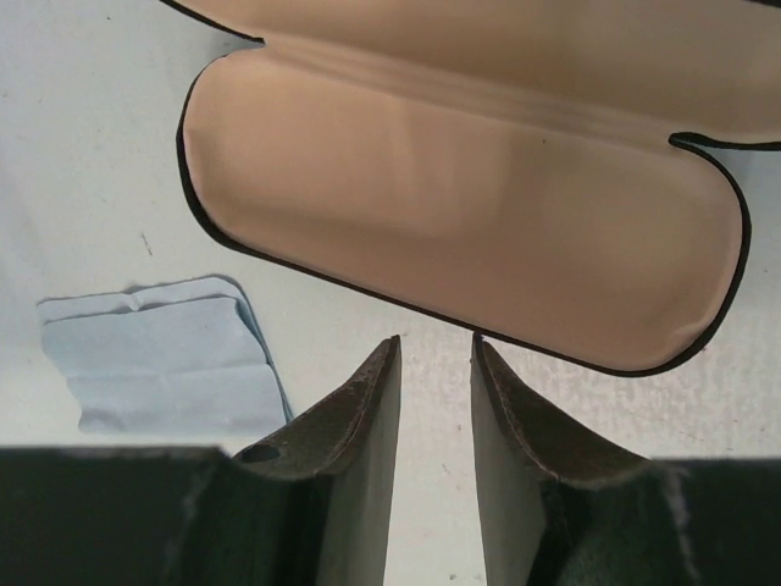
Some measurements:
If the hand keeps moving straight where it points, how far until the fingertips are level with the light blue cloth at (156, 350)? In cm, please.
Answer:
~4.7 centimeters
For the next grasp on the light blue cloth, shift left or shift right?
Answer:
Left
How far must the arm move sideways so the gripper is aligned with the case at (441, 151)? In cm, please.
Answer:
Right by 0.2 centimeters
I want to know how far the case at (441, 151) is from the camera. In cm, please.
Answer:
~15.2 centimeters
